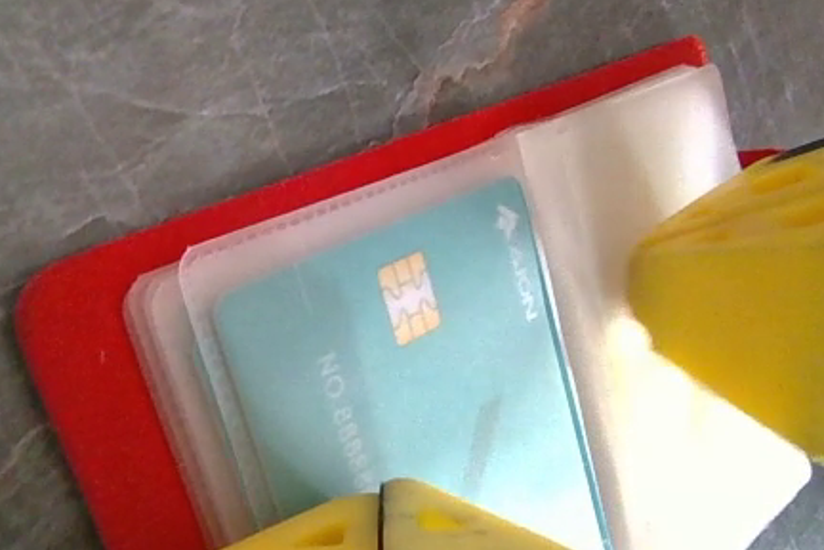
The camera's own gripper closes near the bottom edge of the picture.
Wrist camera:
Q: How far must the fingertips go to be at the teal card at (x=412, y=359)? (Unit: mm) No need to be exact.
A: 21
